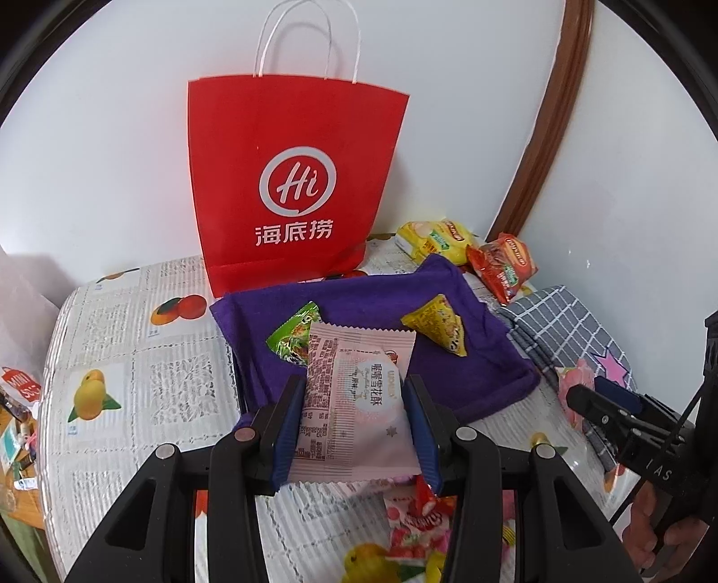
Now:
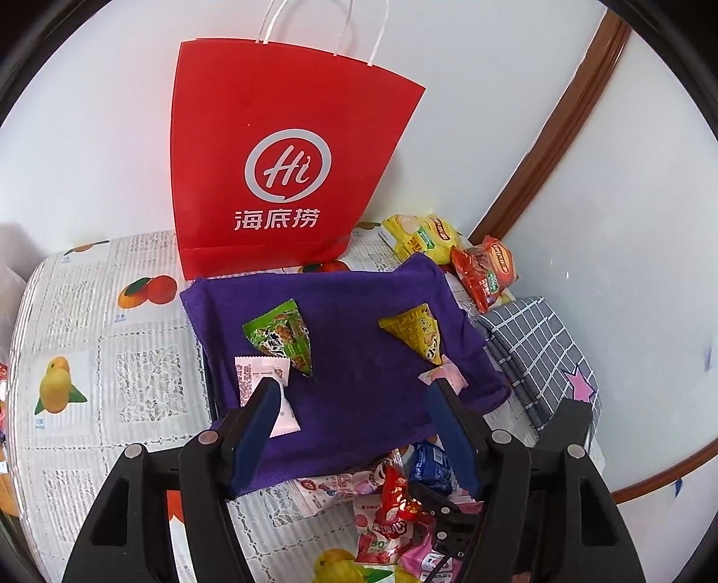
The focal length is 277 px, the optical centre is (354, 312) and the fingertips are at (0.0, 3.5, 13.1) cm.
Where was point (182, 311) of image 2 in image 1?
[213, 322]
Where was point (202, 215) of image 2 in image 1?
[225, 233]
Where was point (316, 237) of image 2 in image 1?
[333, 248]
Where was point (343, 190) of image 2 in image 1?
[352, 199]
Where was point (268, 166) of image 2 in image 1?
[280, 183]
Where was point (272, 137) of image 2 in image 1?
[279, 156]
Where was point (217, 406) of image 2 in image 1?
[248, 405]
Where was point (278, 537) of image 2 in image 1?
[308, 531]
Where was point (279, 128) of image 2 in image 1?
[284, 148]
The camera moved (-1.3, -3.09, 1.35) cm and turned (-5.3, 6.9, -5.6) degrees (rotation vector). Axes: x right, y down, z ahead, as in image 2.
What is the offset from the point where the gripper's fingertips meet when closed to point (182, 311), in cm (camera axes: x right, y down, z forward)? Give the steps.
In image 1: (213, 322)
Lens distortion: large, but it mostly cancels out here
Without the rotation = (213, 322) rotated by (5.3, -6.9, 5.6) degrees = (168, 280)
Disparity in y = 280 - 311 = -31 px
Pixels from centre = 280 - 312 = -32 px
Depth = (focal length · move down - pixels from centre · move ahead) / disparity = (277 · (-3.09) - (-32) · 1.35) / (-31) = (-855.93 - (-43.2)) / (-31) = -812.73 / (-31) = 26.2 cm
Right of the camera ≈ -18.8 cm
Down from the camera ≈ -0.2 cm
Offset = (right, down, depth) - fingertips = (-18.8, -0.2, 26.2) - (0.0, 3.5, 13.1) = (-18.8, -3.7, 13.1) cm
Between the fingers? no
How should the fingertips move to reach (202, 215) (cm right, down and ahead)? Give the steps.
In image 1: (225, 233)
Lens distortion: too large to triangulate
Depth ≈ 23.5 cm
Right of the camera ≈ -15.3 cm
Down from the camera ≈ -9.8 cm
Offset = (right, down, depth) - fingertips = (-15.3, -9.8, 23.5) - (0.0, 3.5, 13.1) = (-15.3, -13.3, 10.4) cm
Between the fingers? no
